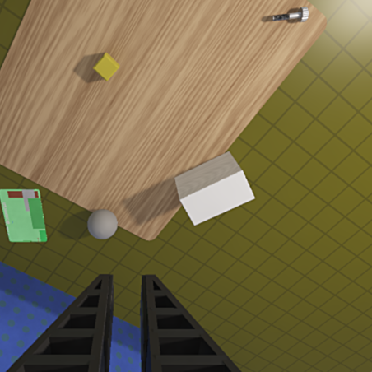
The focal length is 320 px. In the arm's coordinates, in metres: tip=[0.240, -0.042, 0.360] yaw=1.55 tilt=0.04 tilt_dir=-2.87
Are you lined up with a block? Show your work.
Block: at (106, 67)
Where the gripper would land: (135, 103)
Gap right in the image ≈ -0.031 m
Gap up in the image ≈ 0.041 m
Image right, in the arm's axes = (cos(yaw), sin(yaw)) = (cos(1.55), sin(1.55)) = (0.021, 1.000)
Image up, in the arm's axes = (-sin(yaw), cos(yaw)) = (-1.000, 0.021)
Move = gap right × image right + gap up × image up = -0.031 × (0.021, 1.000) + 0.041 × (-1.000, 0.021) = (-0.042, -0.030) m
Goal = tip + move = (0.240, -0.042) + (-0.042, -0.030) = (0.198, -0.072) m
Length of the move = √((-0.042)² + (-0.030)²) = 0.052 m
Lined up (within 0.02 m)? 0.052 ≥ 0.02, so no
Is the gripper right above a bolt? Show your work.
Bolt: at (298, 14)
Where the gripper would land: (135, 103)
Gap right in the image ≈ 0.167 m
Gap up in the image ≈ 0.099 m
Image right, in the arm's axes = (cos(yaw), sin(yaw)) = (cos(1.55), sin(1.55)) = (0.021, 1.000)
Image up, in the arm's axes = (-sin(yaw), cos(yaw)) = (-1.000, 0.021)
Move = gap right × image right + gap up × image up = 0.167 × (0.021, 1.000) + 0.099 × (-1.000, 0.021) = (-0.095, 0.169) m
Goal = tip + move = (0.240, -0.042) + (-0.095, 0.169) = (0.145, 0.127) m
Length of the move = √((-0.095)² + 0.169²) = 0.194 m
Lined up (within 0.02 m)? 0.194 ≥ 0.02, so no
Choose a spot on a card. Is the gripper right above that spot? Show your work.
Card: at (23, 215)
Where the gripper would land: (135, 103)
Gap right in the image ≈ -0.150 m
Gap up in the image ≈ -0.163 m
Image right, in the arm's axes = (cos(yaw), sin(yaw)) = (cos(1.55), sin(1.55)) = (0.021, 1.000)
Image up, in the arm's axes = (-sin(yaw), cos(yaw)) = (-1.000, 0.021)
Move = gap right × image right + gap up × image up = -0.150 × (0.021, 1.000) + (-0.163) × (-1.000, 0.021) = (0.160, -0.153) m
Goal = tip + move = (0.240, -0.042) + (0.160, -0.153) = (0.400, -0.195) m
Length of the move = √(0.160² + (-0.153)²) = 0.221 m
Lined up (within 0.02 m)? 0.221 ≥ 0.02, so no
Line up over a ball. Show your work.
Ball: at (102, 224)
Where the gripper would land: (135, 103)
Gap right in the image ≈ -0.036 m
Gap up in the image ≈ -0.149 m
Image right, in the arm's axes = (cos(yaw), sin(yaw)) = (cos(1.55), sin(1.55)) = (0.021, 1.000)
Image up, in the arm's axes = (-sin(yaw), cos(yaw)) = (-1.000, 0.021)
Move = gap right × image right + gap up × image up = -0.036 × (0.021, 1.000) + (-0.149) × (-1.000, 0.021) = (0.148, -0.039) m
Goal = tip + move = (0.240, -0.042) + (0.148, -0.039) = (0.388, -0.081) m
Length of the move = √(0.148² + (-0.039)²) = 0.153 m
Lined up already (within 0.02 m)? 0.153 ≥ 0.02, so no
